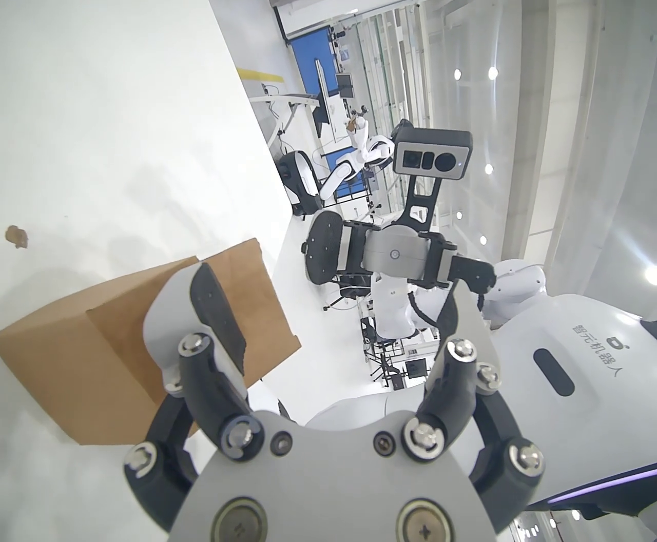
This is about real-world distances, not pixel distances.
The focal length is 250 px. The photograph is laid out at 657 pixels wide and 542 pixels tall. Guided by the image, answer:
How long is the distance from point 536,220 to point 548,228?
1.220ft

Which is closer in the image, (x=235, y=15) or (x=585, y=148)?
(x=235, y=15)

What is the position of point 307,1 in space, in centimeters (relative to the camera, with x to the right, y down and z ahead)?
(-46.6, -448.9, 377.1)

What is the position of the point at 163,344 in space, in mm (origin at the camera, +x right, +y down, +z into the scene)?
(-56, 24, 78)

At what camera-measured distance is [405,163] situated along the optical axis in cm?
23.2

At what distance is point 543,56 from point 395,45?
299.0 centimetres

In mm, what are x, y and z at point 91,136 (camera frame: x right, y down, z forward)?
(-196, -109, 182)

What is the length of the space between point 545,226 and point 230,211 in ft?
22.070

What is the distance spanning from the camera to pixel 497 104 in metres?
4.510

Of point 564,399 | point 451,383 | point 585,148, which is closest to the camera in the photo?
point 451,383

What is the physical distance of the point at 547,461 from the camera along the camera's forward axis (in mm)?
271

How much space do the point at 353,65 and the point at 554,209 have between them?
17.553 feet

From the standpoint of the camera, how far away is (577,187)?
412.9cm

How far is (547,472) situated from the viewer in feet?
0.884

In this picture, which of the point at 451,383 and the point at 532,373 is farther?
the point at 532,373

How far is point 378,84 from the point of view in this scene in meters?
5.579

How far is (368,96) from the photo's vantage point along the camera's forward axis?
5721 mm

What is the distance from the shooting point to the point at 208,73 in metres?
0.392

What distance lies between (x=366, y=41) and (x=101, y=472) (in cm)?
722.7

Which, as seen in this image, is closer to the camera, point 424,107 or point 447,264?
point 447,264

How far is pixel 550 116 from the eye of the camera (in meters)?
3.708

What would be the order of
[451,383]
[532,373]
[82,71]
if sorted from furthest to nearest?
[532,373]
[82,71]
[451,383]
